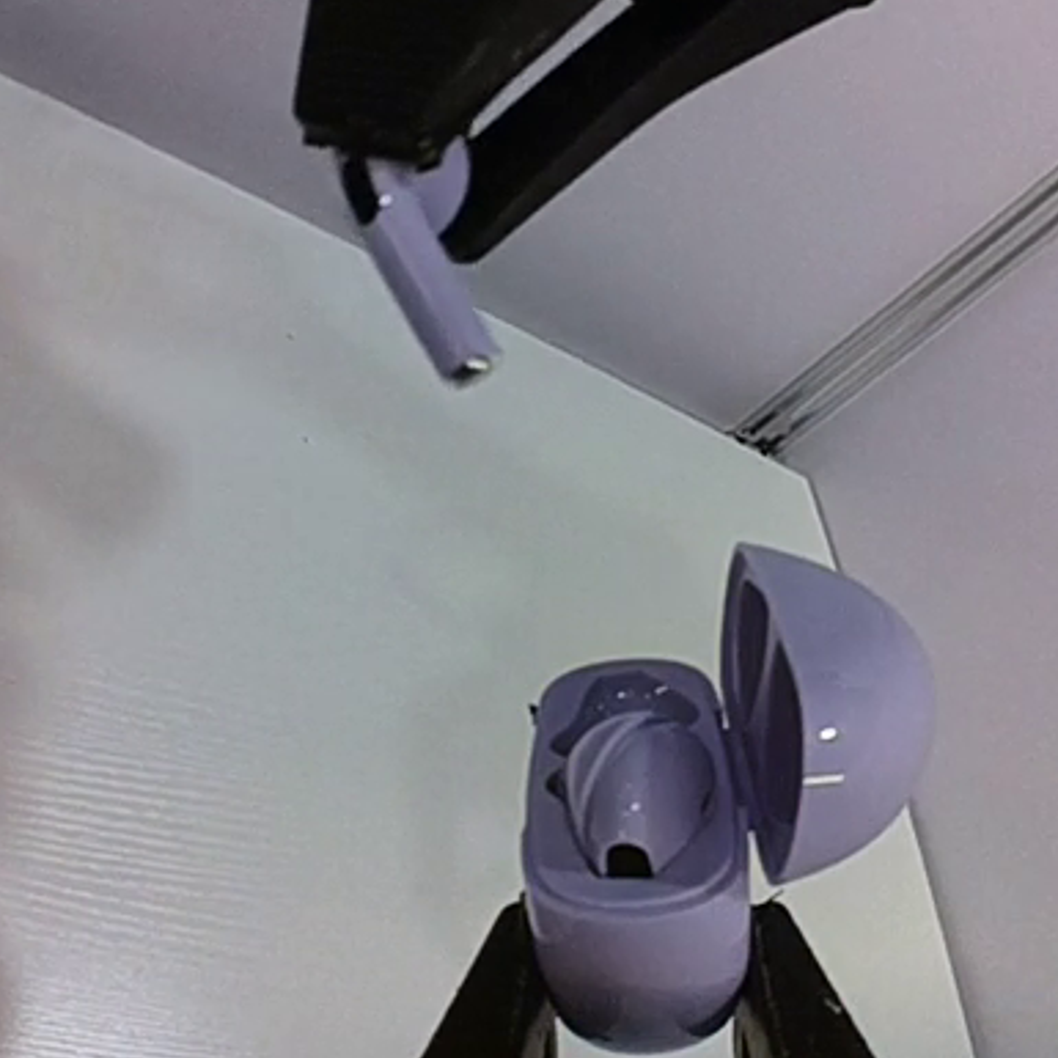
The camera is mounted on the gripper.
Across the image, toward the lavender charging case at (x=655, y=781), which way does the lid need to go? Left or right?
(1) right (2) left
2
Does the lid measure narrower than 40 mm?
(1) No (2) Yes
2
